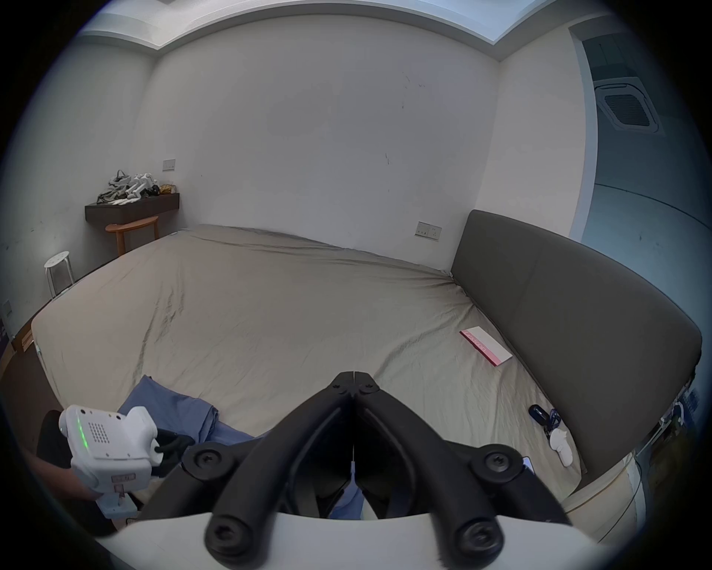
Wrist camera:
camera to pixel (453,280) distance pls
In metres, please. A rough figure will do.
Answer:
1.36 m
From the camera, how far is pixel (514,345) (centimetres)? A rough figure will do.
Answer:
70 cm
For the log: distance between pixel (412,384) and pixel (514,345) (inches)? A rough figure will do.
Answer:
22 in
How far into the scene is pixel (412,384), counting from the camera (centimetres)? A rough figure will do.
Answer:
50 cm
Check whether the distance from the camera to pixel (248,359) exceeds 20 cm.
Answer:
yes
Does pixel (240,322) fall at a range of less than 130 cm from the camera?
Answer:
yes
